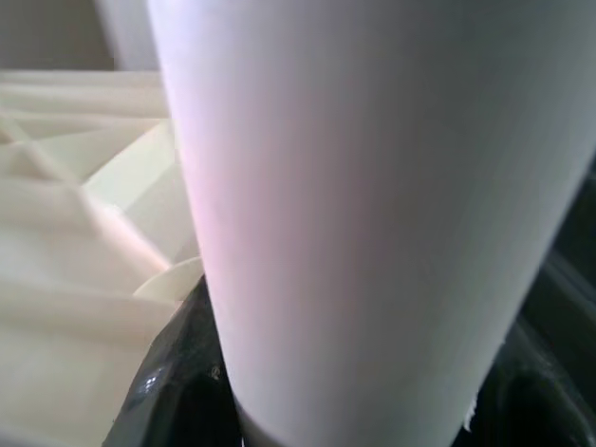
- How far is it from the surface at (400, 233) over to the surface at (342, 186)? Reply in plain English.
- ~0.9 centimetres
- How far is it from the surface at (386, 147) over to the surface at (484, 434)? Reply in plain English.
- ~5.1 centimetres
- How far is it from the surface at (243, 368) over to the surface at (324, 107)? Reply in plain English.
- ~4.0 centimetres
